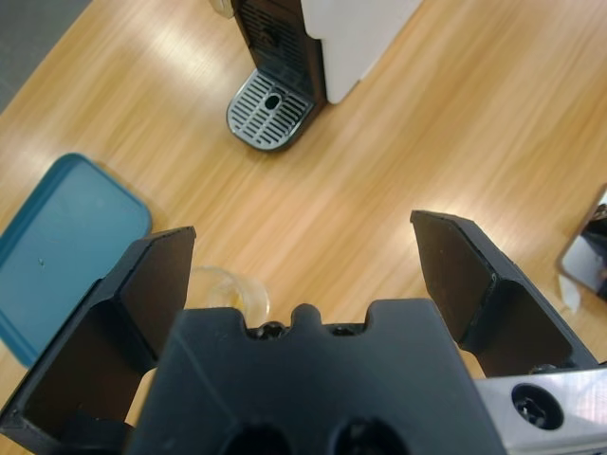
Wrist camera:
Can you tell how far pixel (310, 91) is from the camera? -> It's roughly 28.6 cm from the lens.
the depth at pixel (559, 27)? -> The depth is 30.0 cm.
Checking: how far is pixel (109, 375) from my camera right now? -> Its depth is about 7.5 cm.
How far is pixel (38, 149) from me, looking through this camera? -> Depth: 37.0 cm.
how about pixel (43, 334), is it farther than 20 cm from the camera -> yep
